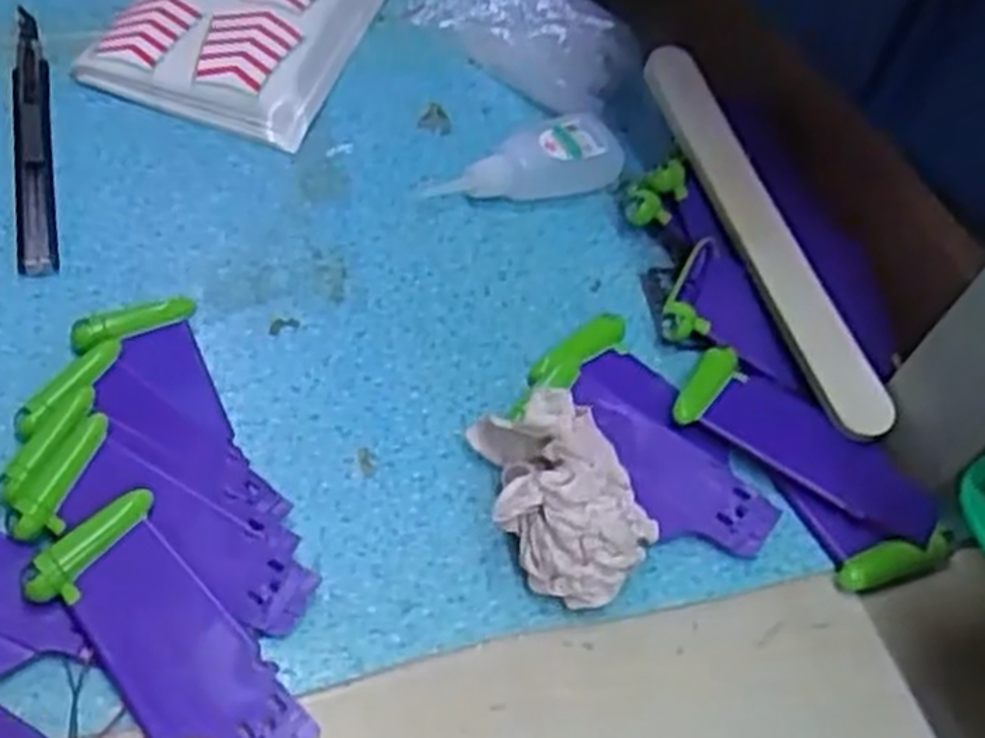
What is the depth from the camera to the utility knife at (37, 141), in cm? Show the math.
Edges: (31, 13), (37, 278)
Actual size across the view ≈ 11.1 cm
Apparent size = √((37 − 31)² + (278 − 13)²) = 265 px
Focal length ≈ 1040 px
Distance from the camera = focal length × actual size / apparent size = 1040 × 11.1 / 265 = 43.6 cm
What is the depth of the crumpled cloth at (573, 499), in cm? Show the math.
Edges: (494, 415), (602, 608)
Actual size across the view ≈ 7.0 cm
Apparent size = √((602 − 494)² + (608 − 415)²) = 221 px
Distance from the camera = focal length × actual size / apparent size = 1040 × 7.0 / 221 = 32.9 cm
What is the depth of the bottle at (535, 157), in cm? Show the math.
Edges: (420, 193), (623, 152)
Actual size across the view ≈ 8.8 cm
Apparent size = √((623 − 420)² + (193 − 152)²) = 207 px
Distance from the camera = focal length × actual size / apparent size = 1040 × 8.8 / 207 = 44.2 cm
